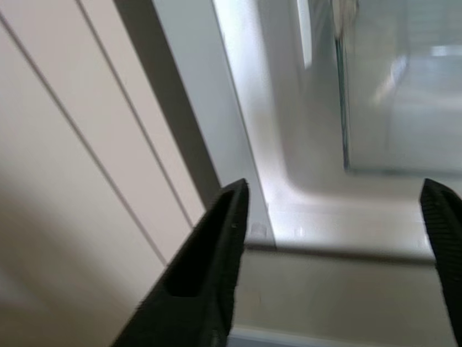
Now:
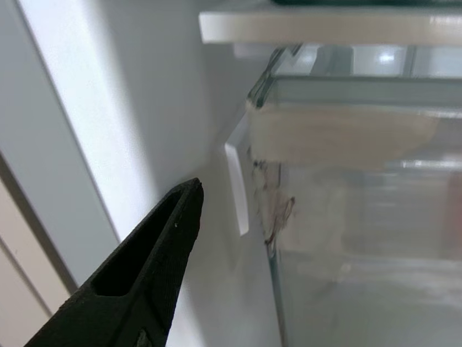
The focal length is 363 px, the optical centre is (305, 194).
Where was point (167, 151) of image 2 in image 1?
out of view
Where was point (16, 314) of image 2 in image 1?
[132, 147]
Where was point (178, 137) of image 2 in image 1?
out of view
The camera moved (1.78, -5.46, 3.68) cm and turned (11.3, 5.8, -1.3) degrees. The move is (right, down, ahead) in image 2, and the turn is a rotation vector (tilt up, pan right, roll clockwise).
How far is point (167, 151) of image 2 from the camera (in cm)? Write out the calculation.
Match in image 1: out of view, so can't triangulate
Estimated depth: about 12.3 cm
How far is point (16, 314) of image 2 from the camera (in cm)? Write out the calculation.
Match in image 1: (132, 147)
Lens distortion: small
Corrected for the turn = (132, 147) rotated by (-11.3, -5.8, 1.3) degrees = (86, 214)
Shift in y = 214 - 314 = -100 px
Pixels from centre = 214 - 194 = 20 px
Depth = (focal length * move down - pixels from centre * move ahead) / shift = (363 * (-5.46) - 20 * 3.68) / (-100) = (-1981.98 - 73.6) / (-100) = -2055.58 / (-100) = 20.6 cm
